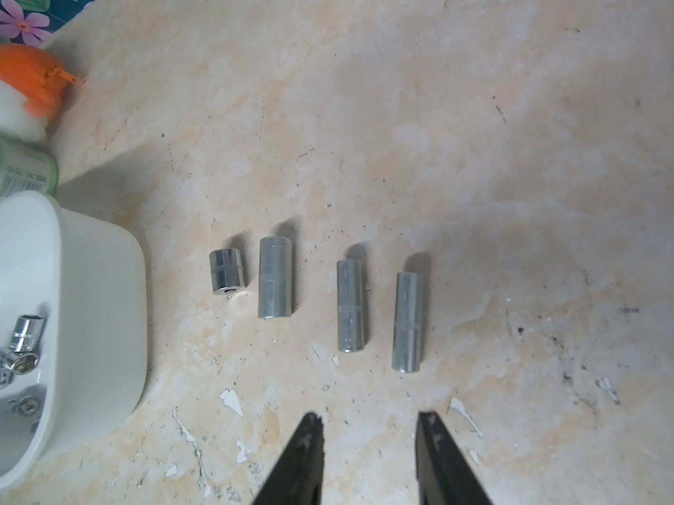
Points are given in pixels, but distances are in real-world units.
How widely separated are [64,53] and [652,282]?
0.557 m

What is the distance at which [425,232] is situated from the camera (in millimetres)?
182

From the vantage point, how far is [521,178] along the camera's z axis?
0.543 ft

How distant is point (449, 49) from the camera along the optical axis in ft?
0.635

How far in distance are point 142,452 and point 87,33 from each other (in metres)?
0.400

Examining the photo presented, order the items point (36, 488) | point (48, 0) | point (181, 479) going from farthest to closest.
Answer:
point (48, 0)
point (36, 488)
point (181, 479)

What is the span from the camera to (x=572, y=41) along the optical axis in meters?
0.166

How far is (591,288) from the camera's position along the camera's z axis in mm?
146

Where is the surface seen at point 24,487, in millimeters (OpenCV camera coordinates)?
(-256, 180, 285)

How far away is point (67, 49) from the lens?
1.236 ft

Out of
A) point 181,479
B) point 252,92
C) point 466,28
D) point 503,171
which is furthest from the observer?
point 252,92

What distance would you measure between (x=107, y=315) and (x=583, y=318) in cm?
27.2

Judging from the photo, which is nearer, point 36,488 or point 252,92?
point 252,92

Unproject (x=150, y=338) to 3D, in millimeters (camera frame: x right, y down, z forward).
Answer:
(-140, 60, 253)

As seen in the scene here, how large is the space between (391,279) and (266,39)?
0.677 ft

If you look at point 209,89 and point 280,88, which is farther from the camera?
point 209,89

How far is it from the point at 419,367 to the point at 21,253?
0.310 metres

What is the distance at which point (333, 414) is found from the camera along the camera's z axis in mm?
186

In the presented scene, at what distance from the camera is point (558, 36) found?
0.555 ft

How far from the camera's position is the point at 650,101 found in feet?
0.482

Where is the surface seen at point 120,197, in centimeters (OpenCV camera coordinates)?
(-19.0, -4.6, 29.5)

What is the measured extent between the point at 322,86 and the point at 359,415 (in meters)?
0.202
